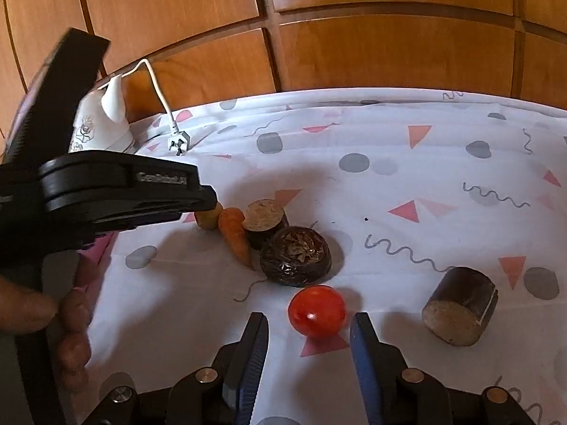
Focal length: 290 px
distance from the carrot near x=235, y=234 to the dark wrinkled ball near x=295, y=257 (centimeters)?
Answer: 5.9
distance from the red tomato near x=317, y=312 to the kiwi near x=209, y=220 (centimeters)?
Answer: 12.6
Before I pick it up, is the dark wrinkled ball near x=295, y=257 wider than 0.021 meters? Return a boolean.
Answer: true
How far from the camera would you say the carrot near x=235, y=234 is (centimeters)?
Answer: 20.6
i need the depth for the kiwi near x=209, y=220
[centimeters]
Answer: 22.0
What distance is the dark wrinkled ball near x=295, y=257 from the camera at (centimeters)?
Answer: 17.1
